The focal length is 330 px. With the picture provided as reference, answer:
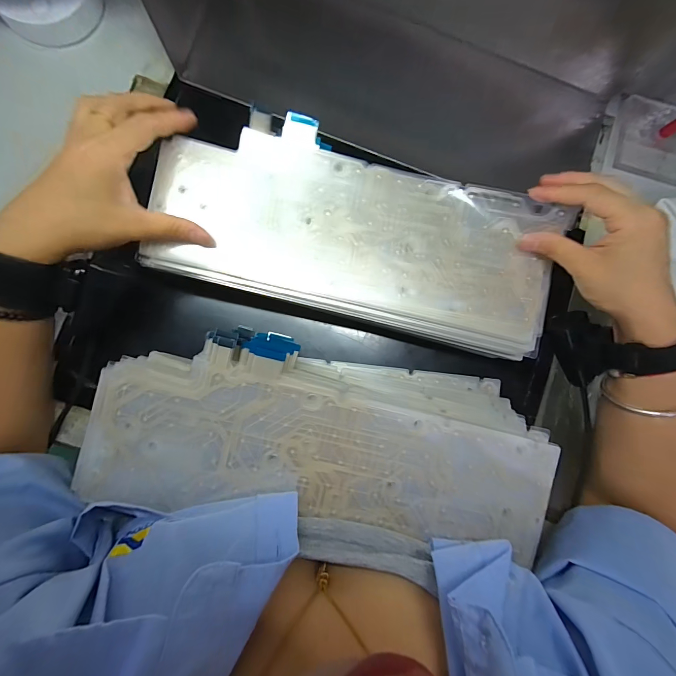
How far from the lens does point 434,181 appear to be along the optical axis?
293 mm

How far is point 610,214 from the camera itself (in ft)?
0.79

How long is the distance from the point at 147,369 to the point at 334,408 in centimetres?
14.1

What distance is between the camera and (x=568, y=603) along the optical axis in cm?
20.7

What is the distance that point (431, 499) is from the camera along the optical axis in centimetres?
25.9

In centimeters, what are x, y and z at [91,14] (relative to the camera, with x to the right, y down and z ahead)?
(-25.3, -33.1, 33.4)

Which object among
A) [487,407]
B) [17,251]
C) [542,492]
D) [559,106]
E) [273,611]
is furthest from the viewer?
[559,106]

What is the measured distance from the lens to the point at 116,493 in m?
0.24

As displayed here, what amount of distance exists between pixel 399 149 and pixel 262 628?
2.107 feet

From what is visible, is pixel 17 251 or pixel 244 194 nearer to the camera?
pixel 17 251

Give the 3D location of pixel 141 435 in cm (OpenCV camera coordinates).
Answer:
(-14.4, 7.2, 23.9)

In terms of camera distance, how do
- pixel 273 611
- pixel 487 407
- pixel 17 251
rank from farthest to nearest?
pixel 487 407 > pixel 17 251 > pixel 273 611

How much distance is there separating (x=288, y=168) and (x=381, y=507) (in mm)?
290

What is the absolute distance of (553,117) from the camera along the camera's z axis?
423mm

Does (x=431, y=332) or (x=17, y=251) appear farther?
(x=431, y=332)

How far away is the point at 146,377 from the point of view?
0.24 metres

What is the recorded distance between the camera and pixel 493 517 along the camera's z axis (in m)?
0.26

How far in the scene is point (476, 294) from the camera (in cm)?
29.8

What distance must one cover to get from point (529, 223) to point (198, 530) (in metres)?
0.35

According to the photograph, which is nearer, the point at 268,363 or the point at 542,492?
the point at 268,363

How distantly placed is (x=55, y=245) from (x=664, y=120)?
25.01 inches

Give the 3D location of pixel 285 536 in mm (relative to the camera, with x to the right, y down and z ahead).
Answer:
(-35, 133, 217)

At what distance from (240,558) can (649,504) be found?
0.35 meters
